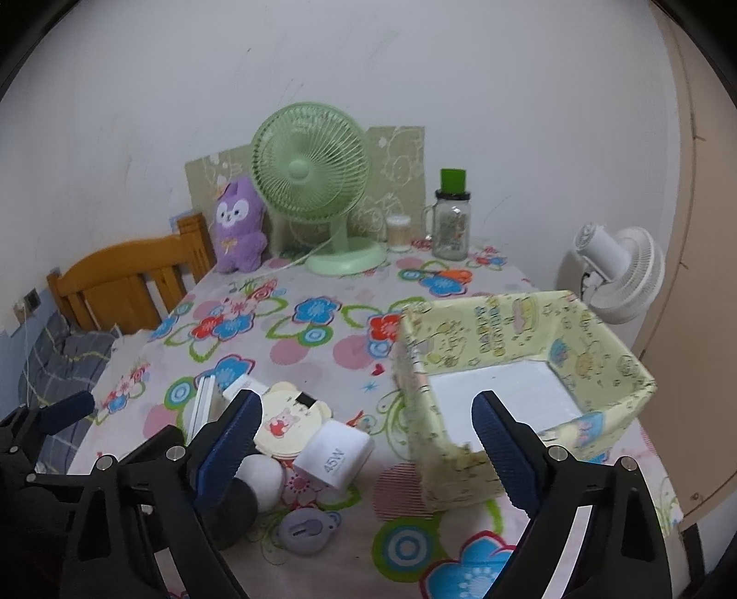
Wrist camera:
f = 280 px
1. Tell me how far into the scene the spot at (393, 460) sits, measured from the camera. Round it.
~23 centimeters
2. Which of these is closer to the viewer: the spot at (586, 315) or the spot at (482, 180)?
the spot at (586, 315)
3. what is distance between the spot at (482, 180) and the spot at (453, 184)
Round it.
~18 centimeters
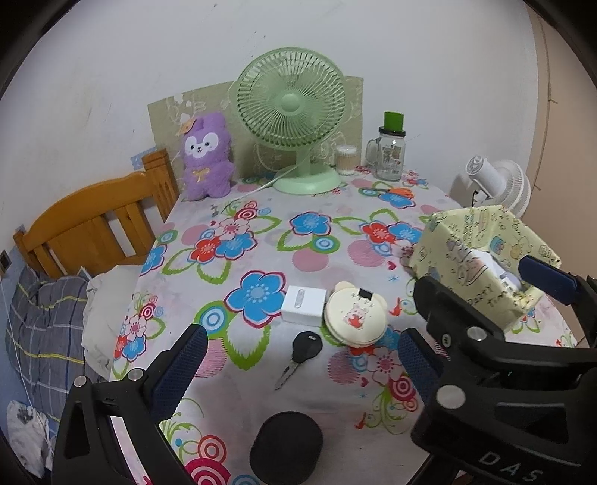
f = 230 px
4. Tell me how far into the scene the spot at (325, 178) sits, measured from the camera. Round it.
~52 centimeters
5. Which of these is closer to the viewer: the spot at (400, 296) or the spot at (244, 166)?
the spot at (400, 296)
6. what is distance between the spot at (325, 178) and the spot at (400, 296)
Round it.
~35 centimeters
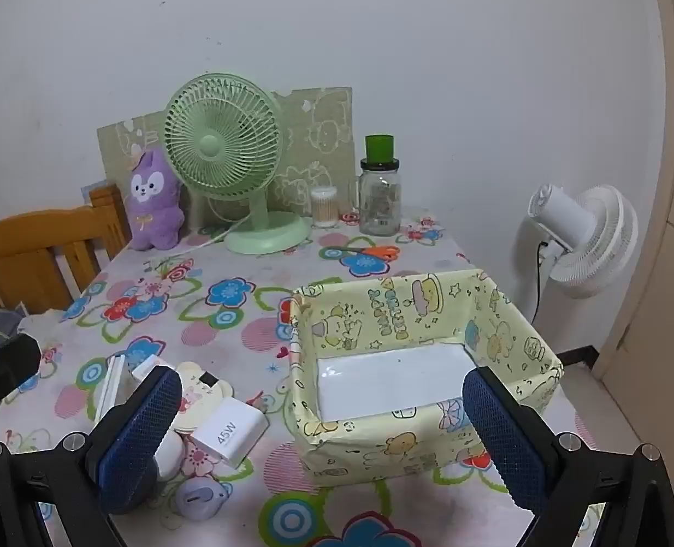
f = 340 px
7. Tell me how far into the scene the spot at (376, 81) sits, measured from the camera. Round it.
~62 centimeters
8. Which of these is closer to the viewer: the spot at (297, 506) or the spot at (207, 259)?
the spot at (297, 506)
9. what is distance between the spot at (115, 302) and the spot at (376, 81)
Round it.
~66 centimeters
